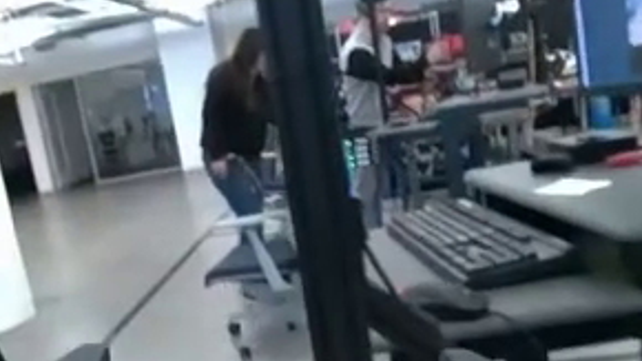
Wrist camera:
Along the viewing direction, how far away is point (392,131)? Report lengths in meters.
Point (392,131) sits about 3.465 meters away.
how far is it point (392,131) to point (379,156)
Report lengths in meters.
Roughly 0.129 meters.
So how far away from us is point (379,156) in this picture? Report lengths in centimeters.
349.9 centimeters.
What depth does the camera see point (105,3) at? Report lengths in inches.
Close to 203.2 inches.
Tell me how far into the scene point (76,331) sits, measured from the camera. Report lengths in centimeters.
Point (76,331) sits about 392.3 centimeters away.
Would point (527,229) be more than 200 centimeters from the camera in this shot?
no
